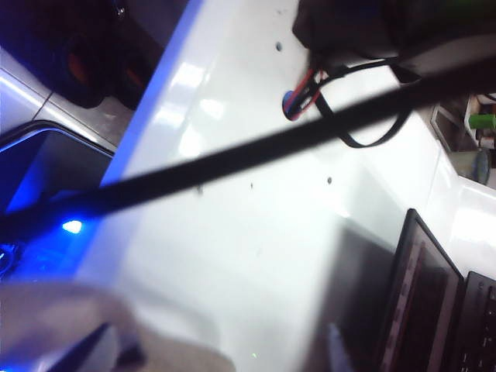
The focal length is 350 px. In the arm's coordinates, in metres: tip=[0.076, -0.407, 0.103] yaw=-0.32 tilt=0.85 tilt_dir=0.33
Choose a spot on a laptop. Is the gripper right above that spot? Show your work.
Laptop: pixel (434, 310)
Going straight down, the gripper lands at: (106, 263)
Offset right in the picture ≈ 0.301 m
Offset up in the picture ≈ -0.085 m
Picture right, in the arm's axes = (cos(yaw), sin(yaw)) = (cos(-0.32), sin(-0.32)) = (0.949, -0.315)
Picture up, in the arm's axes = (-sin(yaw), cos(yaw)) = (0.315, 0.949)
Move = offset right × picture right + offset up × picture up = 0.301 × (0.949, -0.315) + (-0.085) × (0.315, 0.949) = (0.259, -0.175) m
Target = tip + move = (0.076, -0.407) + (0.259, -0.175) = (0.335, -0.582) m
Distance to move = √(0.259² + (-0.175)²) = 0.313 m
Lined up (within 0.02 m)? 0.313 ≥ 0.02, so no
